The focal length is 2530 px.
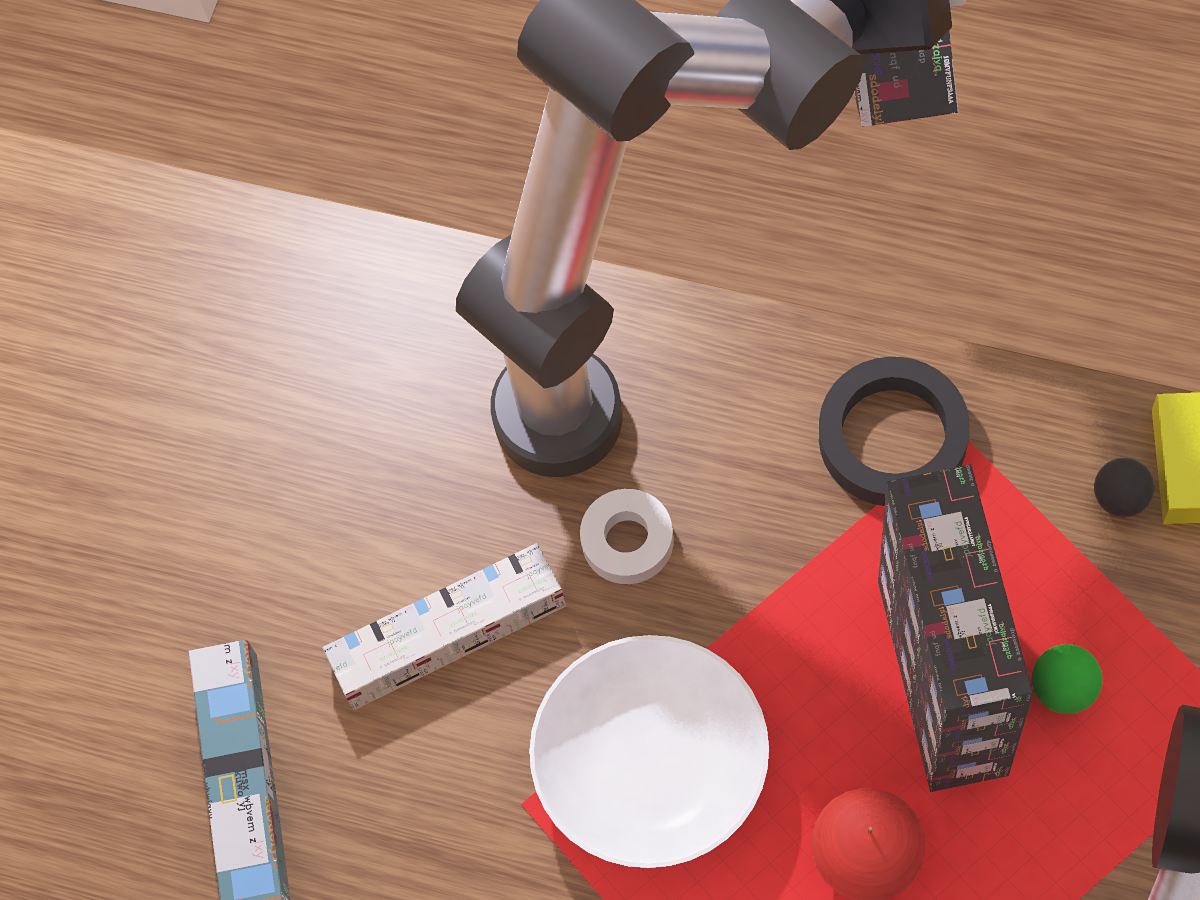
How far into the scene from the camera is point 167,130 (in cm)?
278.6

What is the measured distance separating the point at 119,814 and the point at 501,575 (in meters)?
0.319

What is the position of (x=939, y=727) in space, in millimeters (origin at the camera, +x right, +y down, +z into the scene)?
(218, 178, 1625)

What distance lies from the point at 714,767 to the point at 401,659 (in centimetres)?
23.3

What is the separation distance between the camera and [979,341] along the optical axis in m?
2.620

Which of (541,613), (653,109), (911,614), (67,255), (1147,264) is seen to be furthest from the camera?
(1147,264)

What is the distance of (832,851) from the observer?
5.528 feet

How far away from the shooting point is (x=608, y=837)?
5.731ft

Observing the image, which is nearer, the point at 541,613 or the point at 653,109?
the point at 653,109

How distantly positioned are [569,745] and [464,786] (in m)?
0.080

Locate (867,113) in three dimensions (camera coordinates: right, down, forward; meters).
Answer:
(0.191, -0.241, 1.810)

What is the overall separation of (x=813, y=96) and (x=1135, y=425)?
1.450ft

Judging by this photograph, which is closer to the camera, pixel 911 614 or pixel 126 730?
pixel 911 614

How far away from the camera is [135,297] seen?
1.952 meters

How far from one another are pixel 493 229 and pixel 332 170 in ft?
0.636

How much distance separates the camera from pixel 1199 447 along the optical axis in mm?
1810

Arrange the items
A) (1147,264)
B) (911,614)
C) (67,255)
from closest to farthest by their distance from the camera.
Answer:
(911,614), (67,255), (1147,264)

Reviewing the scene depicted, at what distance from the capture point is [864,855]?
5.497 feet

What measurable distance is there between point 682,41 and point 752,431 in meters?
0.436

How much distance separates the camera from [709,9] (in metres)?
2.795

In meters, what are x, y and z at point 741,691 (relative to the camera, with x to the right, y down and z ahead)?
(0.098, 0.168, 1.759)

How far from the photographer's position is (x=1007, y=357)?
1.880 m
